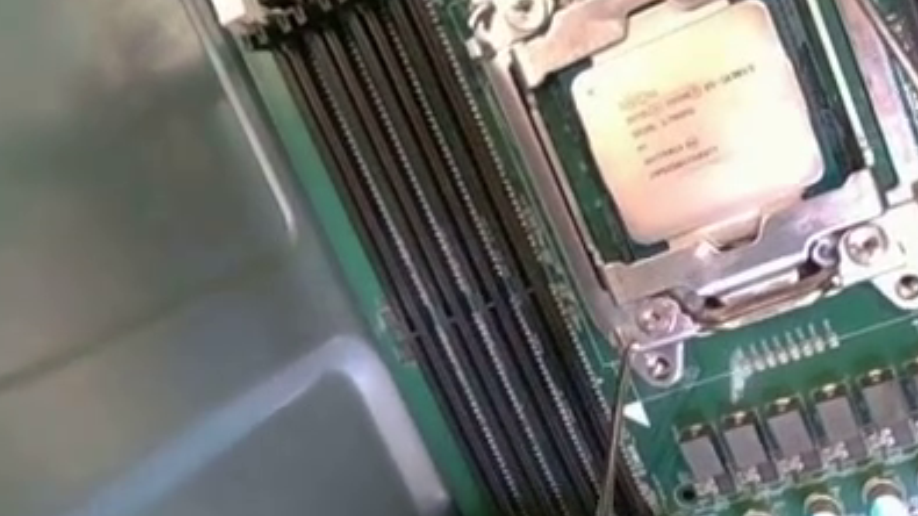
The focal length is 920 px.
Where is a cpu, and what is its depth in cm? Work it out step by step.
Position in the image: (705, 122)
Edge pixels: (591, 155), (797, 80)
Span in pixels = √((797 − 591)² + (155 − 80)²) = 219 px
Physical span ≈ 4.3 cm
Distance = focal length × physical span / span in pixels = 920 × 4.3 / 219 = 18.1 cm
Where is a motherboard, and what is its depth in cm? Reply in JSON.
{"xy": [809, 331], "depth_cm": 19.7}
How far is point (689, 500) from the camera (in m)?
0.216
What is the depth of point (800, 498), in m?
0.209
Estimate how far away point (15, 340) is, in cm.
13.5
